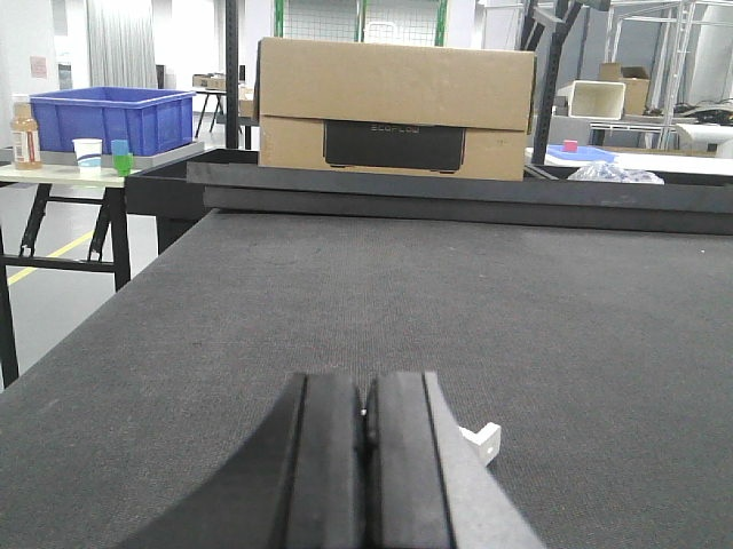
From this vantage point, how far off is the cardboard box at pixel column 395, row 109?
~96.1 cm
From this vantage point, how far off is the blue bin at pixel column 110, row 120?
~142.4 cm
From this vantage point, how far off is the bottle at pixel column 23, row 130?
~136.4 cm
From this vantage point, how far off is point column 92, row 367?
~45.8 cm
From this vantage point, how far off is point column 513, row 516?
~7.3 cm
